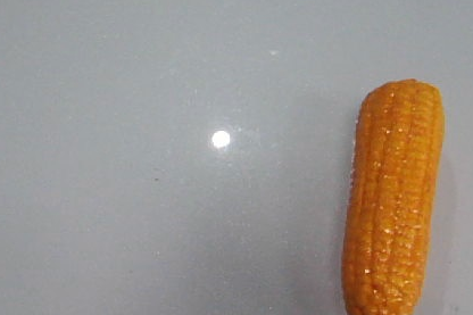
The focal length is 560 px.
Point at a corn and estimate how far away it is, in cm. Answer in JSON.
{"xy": [399, 130], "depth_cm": 27.5}
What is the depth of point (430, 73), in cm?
33.7
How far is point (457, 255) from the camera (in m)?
0.292
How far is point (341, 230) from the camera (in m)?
0.307
